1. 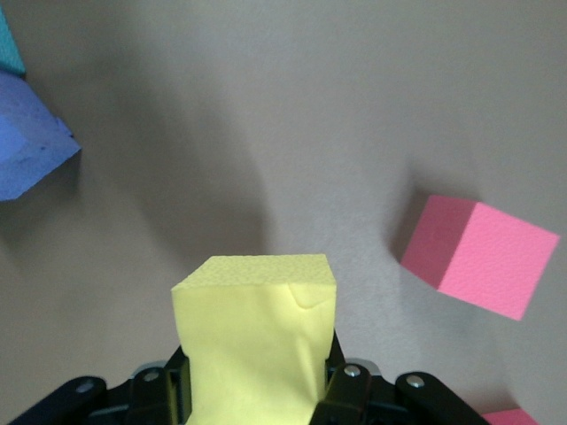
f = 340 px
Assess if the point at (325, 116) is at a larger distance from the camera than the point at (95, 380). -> yes
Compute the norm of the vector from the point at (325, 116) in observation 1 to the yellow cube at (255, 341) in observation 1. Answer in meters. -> approximately 0.175 meters
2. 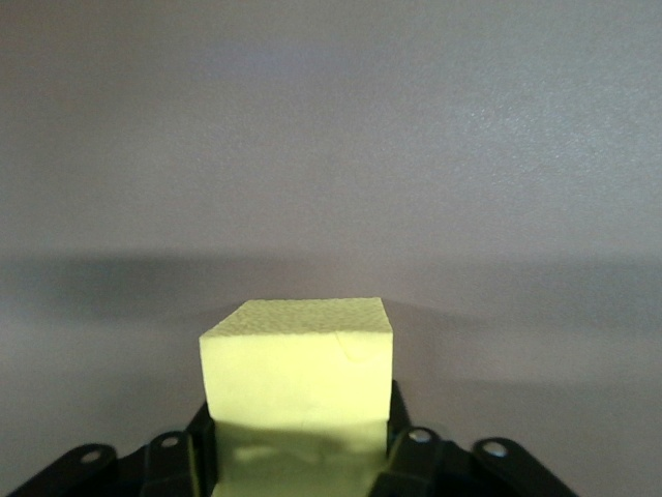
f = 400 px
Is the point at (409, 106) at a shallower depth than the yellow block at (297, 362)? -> no
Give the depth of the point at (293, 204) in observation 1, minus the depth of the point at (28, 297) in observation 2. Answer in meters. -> 0.063 meters
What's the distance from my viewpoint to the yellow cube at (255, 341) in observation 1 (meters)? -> approximately 0.125 meters
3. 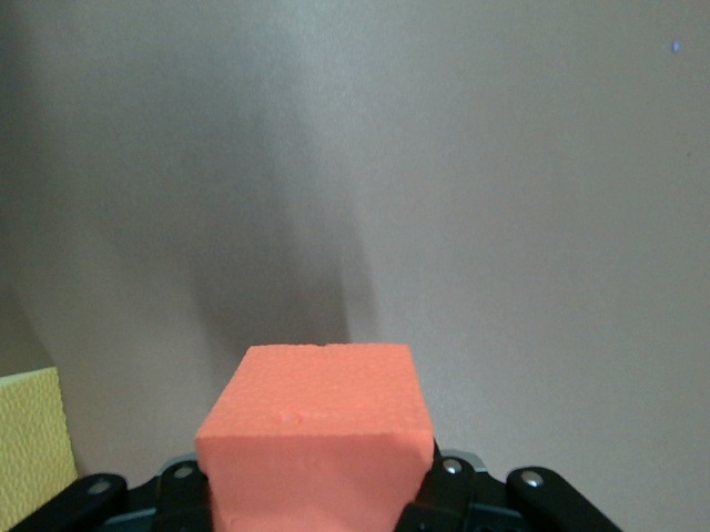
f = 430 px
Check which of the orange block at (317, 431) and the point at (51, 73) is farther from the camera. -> the point at (51, 73)
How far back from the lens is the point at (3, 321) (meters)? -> approximately 0.219 meters
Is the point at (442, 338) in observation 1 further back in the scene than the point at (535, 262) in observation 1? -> yes
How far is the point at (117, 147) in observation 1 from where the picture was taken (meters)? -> approximately 0.242 meters
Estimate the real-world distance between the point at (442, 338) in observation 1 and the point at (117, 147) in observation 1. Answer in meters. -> approximately 0.289 meters
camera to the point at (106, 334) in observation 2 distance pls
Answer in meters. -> approximately 0.191 meters
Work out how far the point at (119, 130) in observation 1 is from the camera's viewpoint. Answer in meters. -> approximately 0.241 meters
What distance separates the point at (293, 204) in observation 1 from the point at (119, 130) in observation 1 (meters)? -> approximately 0.135 meters
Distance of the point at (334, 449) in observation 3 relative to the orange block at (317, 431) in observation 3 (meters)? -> approximately 0.007 meters
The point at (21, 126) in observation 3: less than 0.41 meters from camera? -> yes
